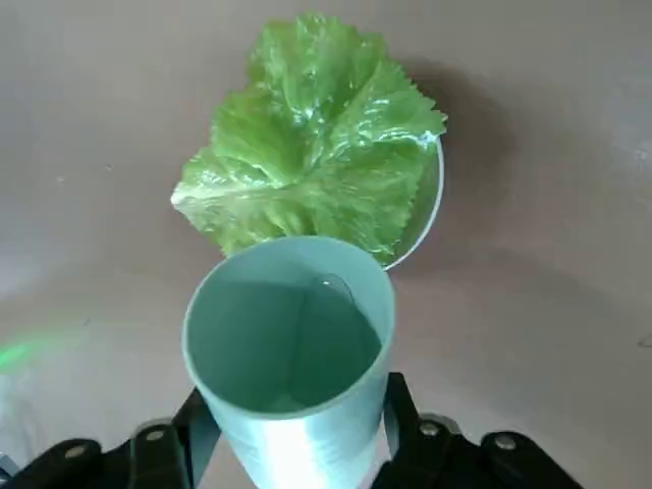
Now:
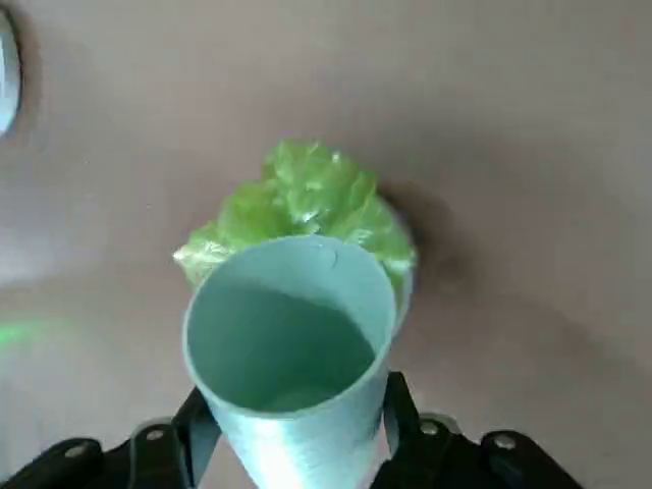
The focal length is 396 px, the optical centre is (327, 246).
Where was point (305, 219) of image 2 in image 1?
[307, 116]
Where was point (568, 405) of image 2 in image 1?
[631, 261]
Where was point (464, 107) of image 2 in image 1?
out of view
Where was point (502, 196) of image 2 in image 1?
[521, 46]
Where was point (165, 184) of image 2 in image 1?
[138, 144]
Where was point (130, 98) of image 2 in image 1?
[76, 56]
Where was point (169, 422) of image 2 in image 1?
on the gripper
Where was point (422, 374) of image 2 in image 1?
[462, 272]
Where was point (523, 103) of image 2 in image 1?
out of view
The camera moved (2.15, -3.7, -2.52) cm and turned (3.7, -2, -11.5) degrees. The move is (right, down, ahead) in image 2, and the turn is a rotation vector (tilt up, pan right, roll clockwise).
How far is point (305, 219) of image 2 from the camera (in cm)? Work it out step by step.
In image 1: (307, 116)
Lens distortion: small
Without the rotation = (307, 116) rotated by (-3.7, 2, 11.5) degrees = (344, 144)
Shift in y = 144 − 219 = -75 px
Pixels from centre = 144 − 246 = -102 px
Depth = (focal length × move down − pixels from centre × move ahead) ÷ shift = (396 × (-3.7) − (-102) × (-2.52)) ÷ (-75) = (-1465.2 − 257.04) ÷ (-75) = -1722.24 ÷ (-75) = 23.0 cm
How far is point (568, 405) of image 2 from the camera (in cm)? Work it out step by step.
In image 1: (631, 261)
Lens distortion: small
Without the rotation = (631, 261) rotated by (-3.7, 2, 11.5) degrees = (644, 351)
Shift in x = 644 − 568 = 76 px
Pixels from centre = 644 − 327 = 317 px
Depth = (focal length × move right − pixels from centre × move ahead) ÷ shift = (396 × 2.15 − 317 × (-2.52)) ÷ 76 = (851.4 − (-798.84)) ÷ 76 = 1650.24 ÷ 76 = 21.7 cm
